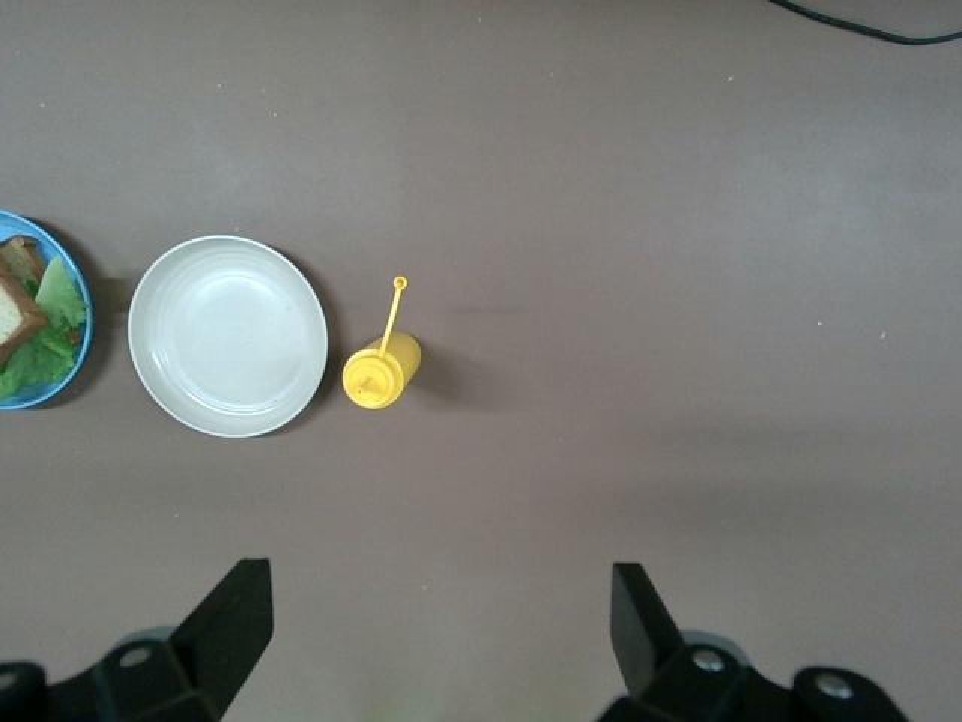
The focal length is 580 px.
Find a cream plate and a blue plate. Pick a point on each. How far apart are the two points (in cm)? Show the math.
Cream plate: at (226, 322), depth ≈ 58.1 cm
Blue plate: at (35, 394), depth ≈ 57.8 cm
Difference across the image ≈ 20.5 cm
Depth difference = 58.1 - 57.8 = 0.3 cm
Straight-line distance = √(difference across the image² + depth difference²) = √(20.5² + 0.3²) = 20.5 cm
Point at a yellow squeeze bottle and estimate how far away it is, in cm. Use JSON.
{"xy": [379, 372], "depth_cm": 43.0}
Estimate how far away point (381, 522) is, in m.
0.615
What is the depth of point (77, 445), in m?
0.612
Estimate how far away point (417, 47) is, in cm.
54.1
